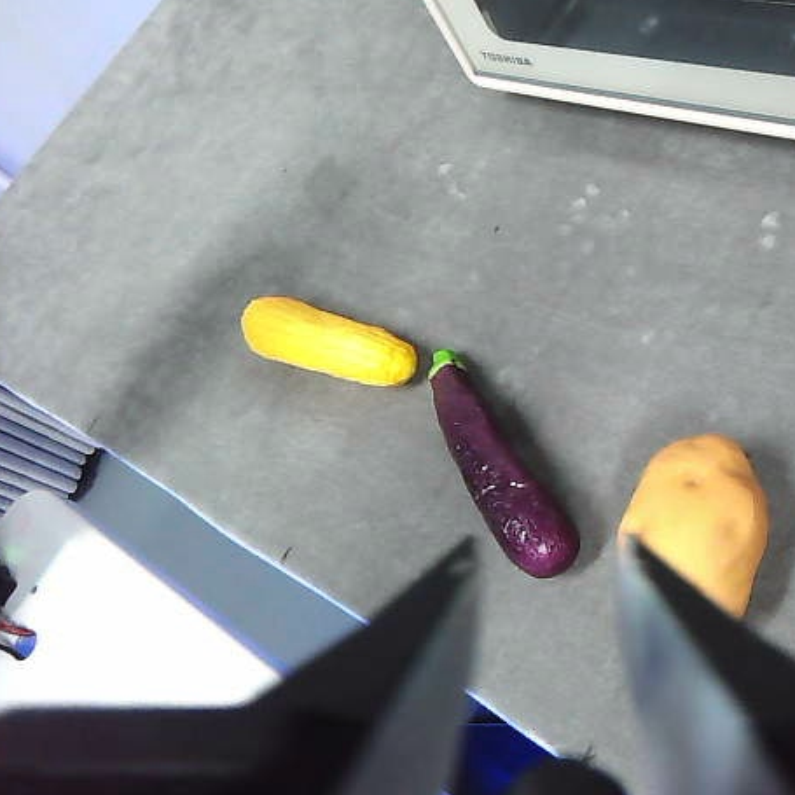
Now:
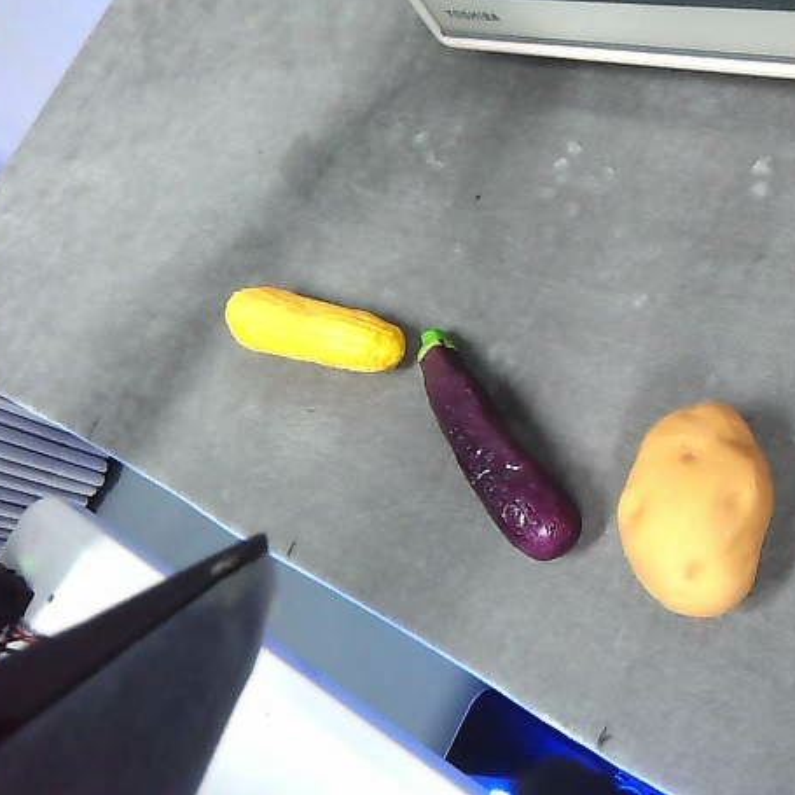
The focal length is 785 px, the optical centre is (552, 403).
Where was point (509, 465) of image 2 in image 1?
[513, 482]
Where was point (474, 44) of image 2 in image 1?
[503, 86]
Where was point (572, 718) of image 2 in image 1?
[556, 736]
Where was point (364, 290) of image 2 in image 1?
[378, 308]
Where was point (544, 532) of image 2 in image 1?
[543, 549]
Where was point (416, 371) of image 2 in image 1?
[426, 388]
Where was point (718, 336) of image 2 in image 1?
[722, 375]
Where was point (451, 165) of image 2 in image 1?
[473, 196]
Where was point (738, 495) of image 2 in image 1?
[736, 523]
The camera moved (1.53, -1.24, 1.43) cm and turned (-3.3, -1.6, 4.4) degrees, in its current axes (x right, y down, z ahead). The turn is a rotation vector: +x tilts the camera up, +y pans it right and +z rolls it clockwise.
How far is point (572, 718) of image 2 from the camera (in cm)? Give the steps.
Same point in image 1: (556, 736)
Lens distortion: small
With the camera's turn undone = (556, 736) rotated by (3.3, 1.6, -4.4) degrees = (601, 682)
Shift in y = 682 - 718 = -36 px
Pixels from centre = 682 - 403 = 279 px
Depth = (focal length * move down - pixels from centre * move ahead) / shift = (785 * (-1.24) - 279 * 1.43) / (-36) = (-973.4 - 398.97) / (-36) = -1372.37 / (-36) = 38.1 cm
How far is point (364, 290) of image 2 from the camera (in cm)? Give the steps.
Same point in image 1: (378, 308)
Lens distortion: small
With the camera's turn undone = (378, 308) rotated by (3.3, 1.6, -4.4) degrees = (391, 275)
Shift in x = 391 - 364 = 27 px
Pixels from centre = 391 - 552 = -161 px
Depth = (focal length * move right - pixels from centre * move ahead) / shift = (785 * 1.53 - (-161) * 1.43) / 27 = (1201.05 - (-230.23)) / 27 = 1431.28 / 27 = 53.0 cm
